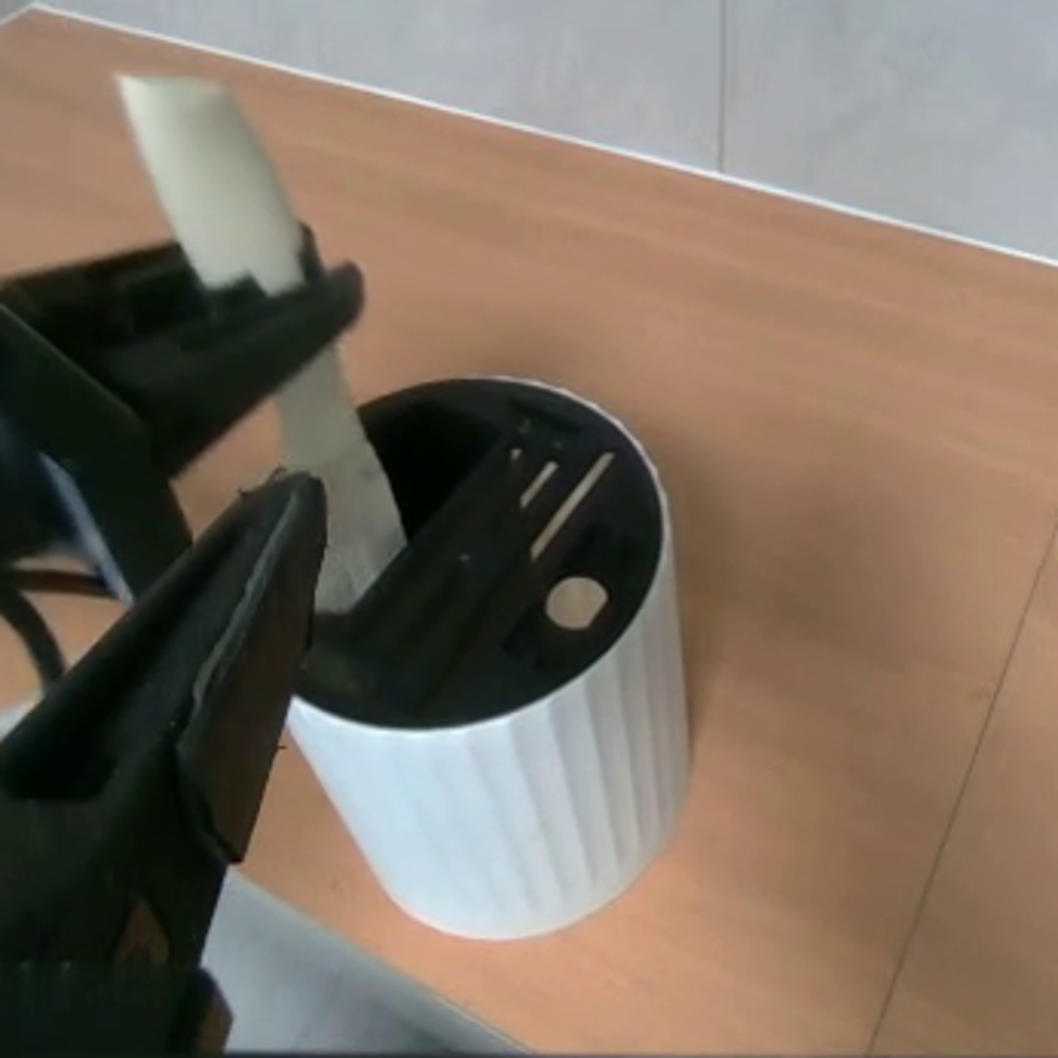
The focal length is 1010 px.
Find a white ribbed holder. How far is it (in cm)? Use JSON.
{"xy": [506, 808], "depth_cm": 33.2}
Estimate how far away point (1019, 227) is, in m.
0.668
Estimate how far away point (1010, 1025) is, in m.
0.393
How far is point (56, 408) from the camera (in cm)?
21.9
